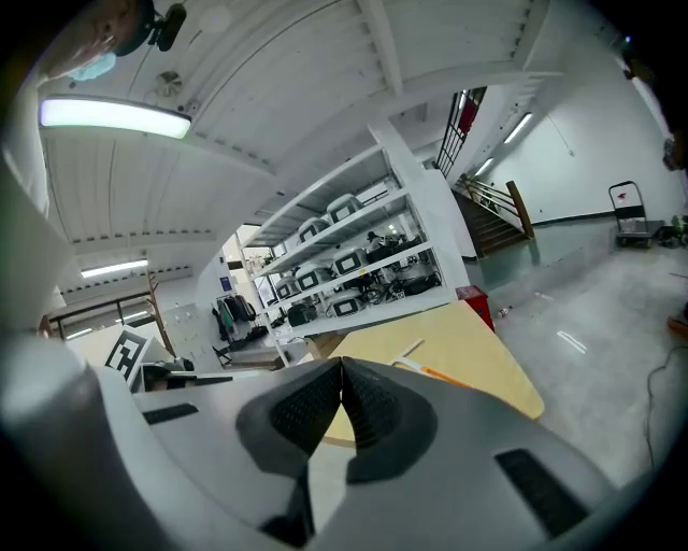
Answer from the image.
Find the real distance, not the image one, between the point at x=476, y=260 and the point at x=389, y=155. Roughly 3042 mm.
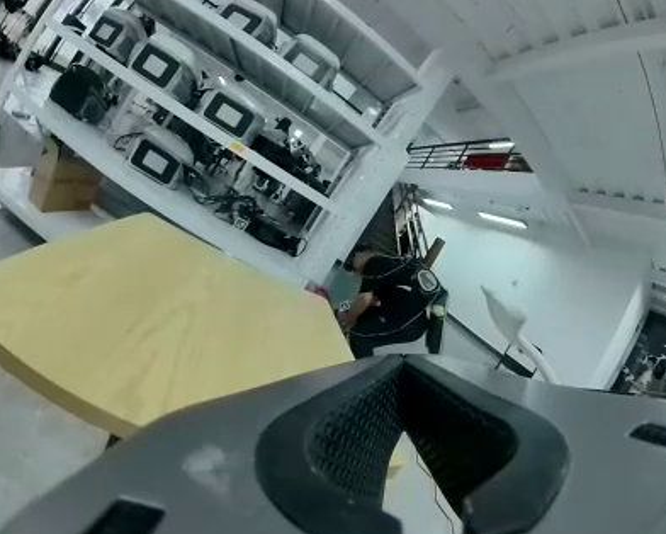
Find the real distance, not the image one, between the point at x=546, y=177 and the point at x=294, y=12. Roughly 2935 mm.
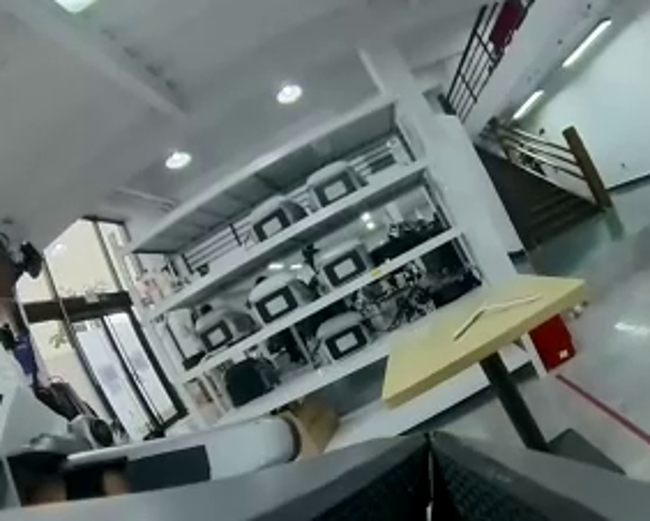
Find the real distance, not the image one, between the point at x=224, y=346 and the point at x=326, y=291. Roughly 760 mm.
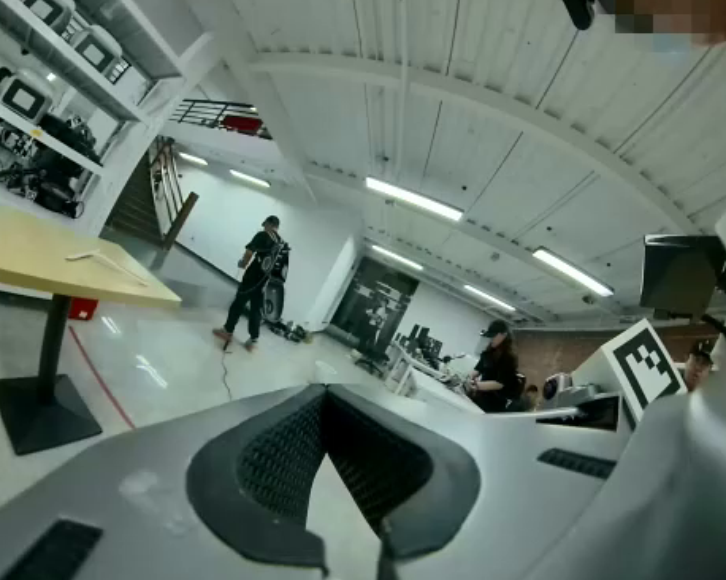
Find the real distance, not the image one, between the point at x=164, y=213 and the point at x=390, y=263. Roughly 5079 mm.
